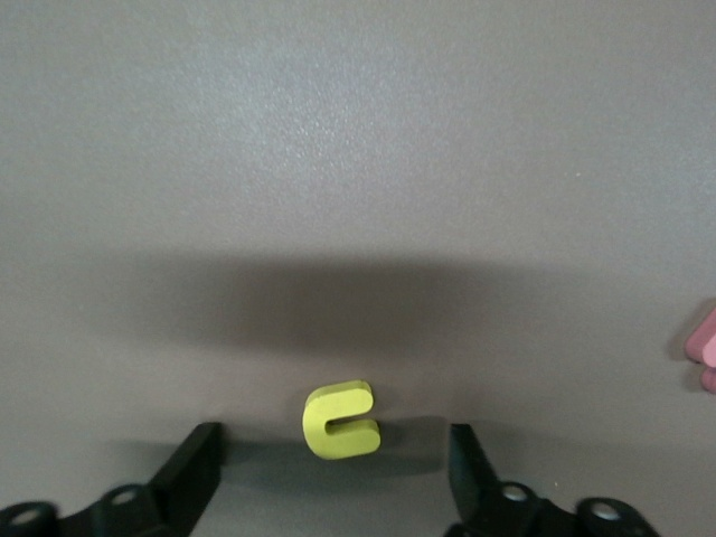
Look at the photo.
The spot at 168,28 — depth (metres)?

~0.128 metres

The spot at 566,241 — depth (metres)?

~0.145 metres

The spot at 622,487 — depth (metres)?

~0.161 metres

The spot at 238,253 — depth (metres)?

~0.140 metres

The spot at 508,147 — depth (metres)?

~0.139 metres

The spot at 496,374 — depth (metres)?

~0.151 metres

